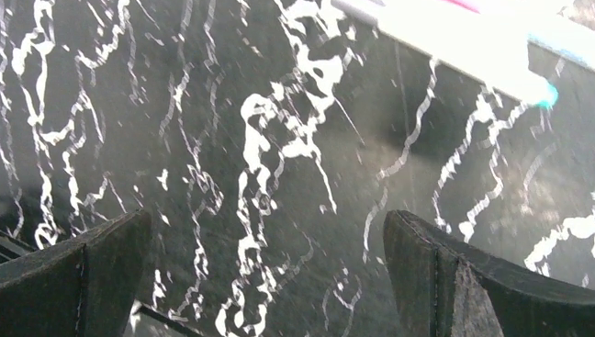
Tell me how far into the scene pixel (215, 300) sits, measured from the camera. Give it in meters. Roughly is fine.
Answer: 0.32
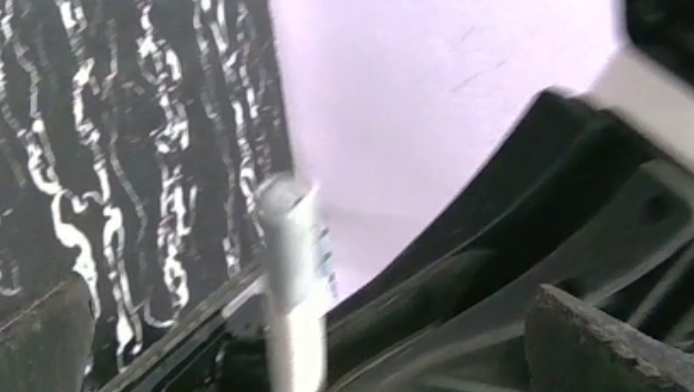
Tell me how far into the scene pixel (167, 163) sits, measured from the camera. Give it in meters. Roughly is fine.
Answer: 0.56
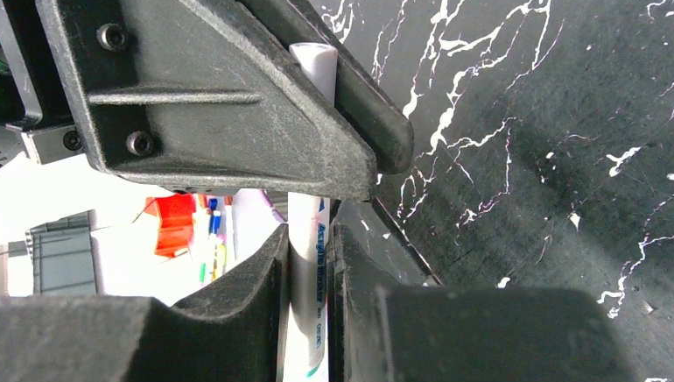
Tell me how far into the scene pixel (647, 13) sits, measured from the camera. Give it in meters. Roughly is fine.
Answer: 0.16
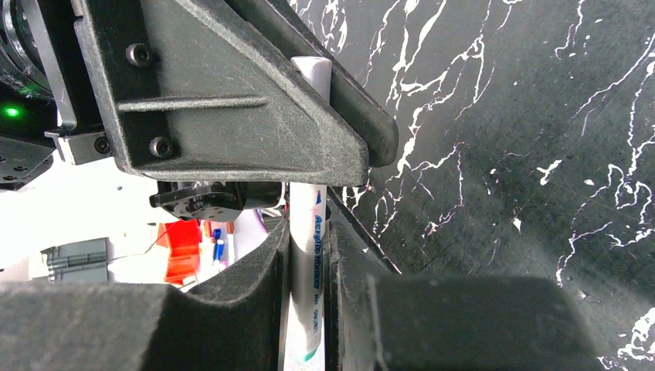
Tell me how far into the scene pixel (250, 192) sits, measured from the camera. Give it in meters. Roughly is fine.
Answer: 0.38
